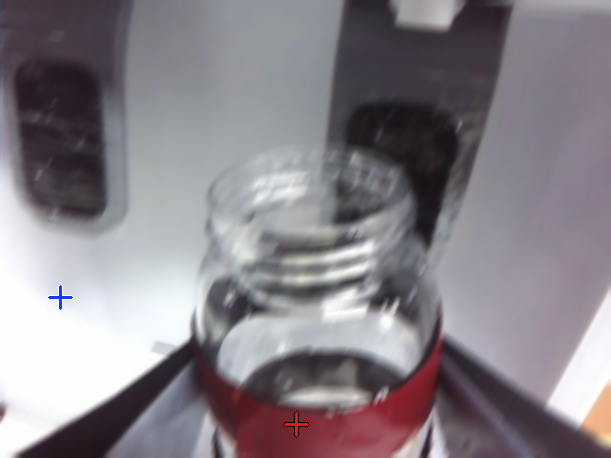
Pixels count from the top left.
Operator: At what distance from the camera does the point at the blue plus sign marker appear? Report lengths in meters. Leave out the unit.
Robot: 0.23
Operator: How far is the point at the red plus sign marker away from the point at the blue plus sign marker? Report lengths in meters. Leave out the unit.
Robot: 0.19
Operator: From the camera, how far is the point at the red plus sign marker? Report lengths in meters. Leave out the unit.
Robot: 0.09
